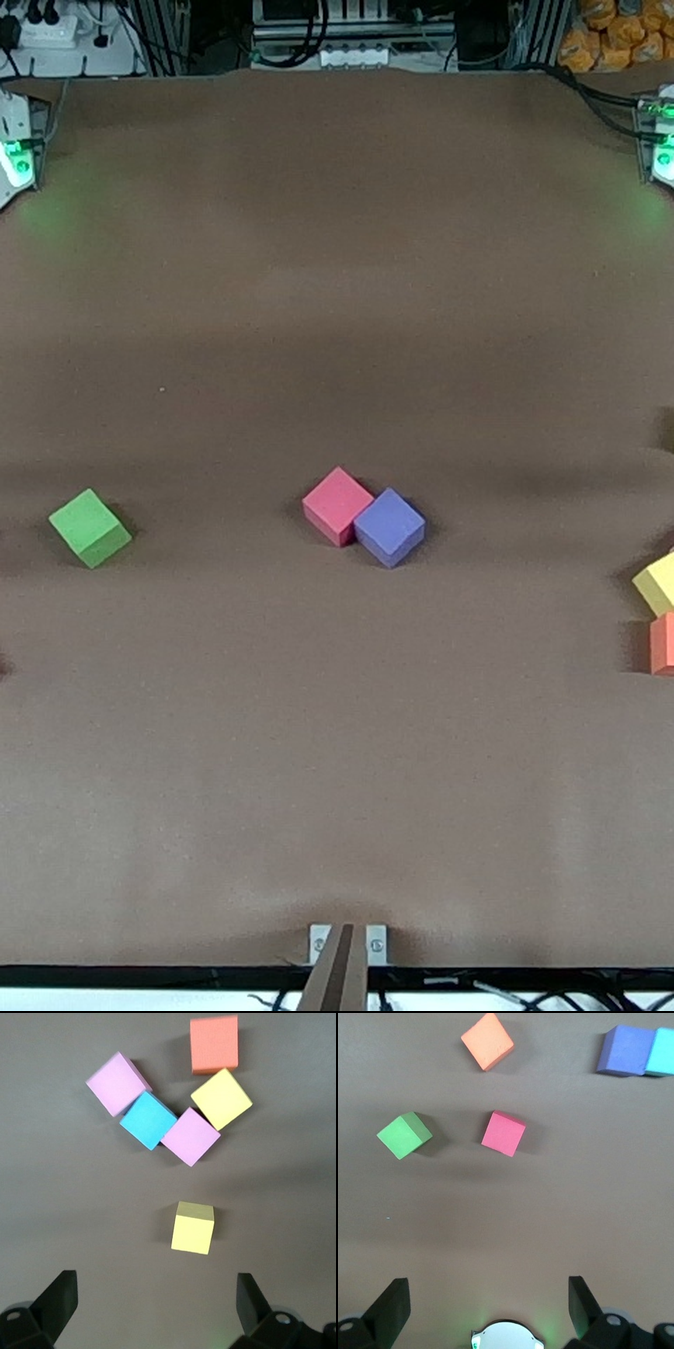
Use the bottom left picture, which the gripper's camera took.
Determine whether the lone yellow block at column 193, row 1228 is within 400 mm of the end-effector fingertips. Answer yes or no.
Yes
